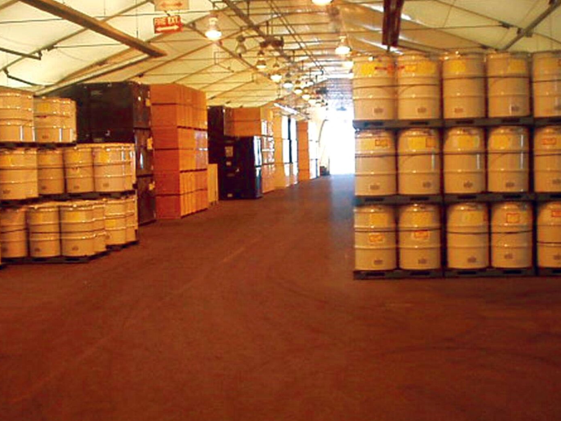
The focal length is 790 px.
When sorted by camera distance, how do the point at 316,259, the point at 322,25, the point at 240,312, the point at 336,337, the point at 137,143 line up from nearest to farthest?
the point at 336,337 < the point at 240,312 < the point at 316,259 < the point at 137,143 < the point at 322,25

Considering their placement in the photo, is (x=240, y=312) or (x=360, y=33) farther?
(x=360, y=33)

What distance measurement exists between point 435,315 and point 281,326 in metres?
1.63

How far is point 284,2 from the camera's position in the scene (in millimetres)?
26288

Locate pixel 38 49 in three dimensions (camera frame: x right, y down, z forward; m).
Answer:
(-7.64, -5.08, 24.89)

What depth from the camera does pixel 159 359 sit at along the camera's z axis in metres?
6.93

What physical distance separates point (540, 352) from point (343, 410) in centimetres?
225

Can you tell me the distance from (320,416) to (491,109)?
6.25 meters

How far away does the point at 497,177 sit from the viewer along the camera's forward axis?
34.0 ft

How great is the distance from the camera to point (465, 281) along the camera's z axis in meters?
10.3

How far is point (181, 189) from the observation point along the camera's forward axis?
21460 mm

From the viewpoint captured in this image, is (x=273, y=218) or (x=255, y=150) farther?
(x=255, y=150)

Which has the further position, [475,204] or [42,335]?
[475,204]

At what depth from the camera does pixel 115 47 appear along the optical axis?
88.8ft

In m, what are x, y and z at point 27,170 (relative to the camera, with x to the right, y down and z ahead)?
(-4.26, -0.67, 13.27)

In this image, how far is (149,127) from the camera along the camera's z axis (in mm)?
19582

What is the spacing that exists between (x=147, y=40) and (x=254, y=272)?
60.0ft

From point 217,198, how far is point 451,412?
2359cm

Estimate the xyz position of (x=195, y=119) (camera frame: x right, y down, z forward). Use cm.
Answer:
(-244, -261, 2264)

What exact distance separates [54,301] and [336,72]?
35383 millimetres

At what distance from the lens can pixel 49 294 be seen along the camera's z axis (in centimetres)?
1038

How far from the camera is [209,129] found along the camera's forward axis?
2991 cm

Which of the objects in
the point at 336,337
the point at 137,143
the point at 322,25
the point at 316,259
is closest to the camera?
the point at 336,337
